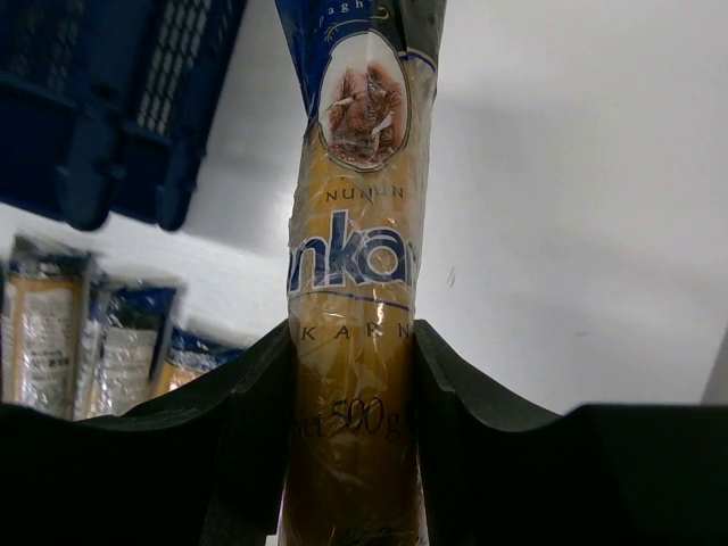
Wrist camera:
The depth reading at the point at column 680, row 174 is 37.1 centimetres.
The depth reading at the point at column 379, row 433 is 11.4 centimetres.
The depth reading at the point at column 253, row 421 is 8.6 centimetres.
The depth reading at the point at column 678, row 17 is 36.5 centimetres.
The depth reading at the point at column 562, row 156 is 37.7 centimetres.
